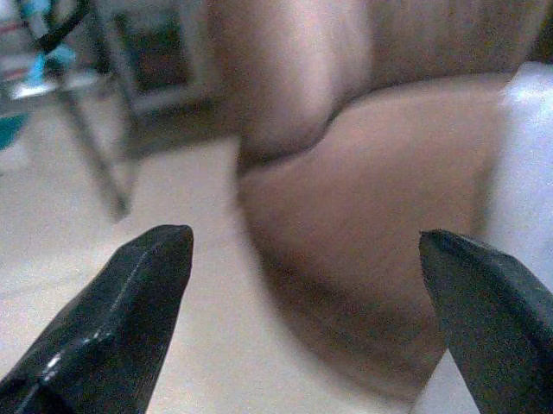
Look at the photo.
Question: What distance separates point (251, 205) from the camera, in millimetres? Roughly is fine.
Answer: 489 mm

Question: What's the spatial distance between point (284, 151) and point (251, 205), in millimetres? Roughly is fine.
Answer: 91 mm

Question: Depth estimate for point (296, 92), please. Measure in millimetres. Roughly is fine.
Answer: 458 mm

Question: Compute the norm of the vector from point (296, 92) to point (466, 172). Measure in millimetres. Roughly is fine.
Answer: 229 mm

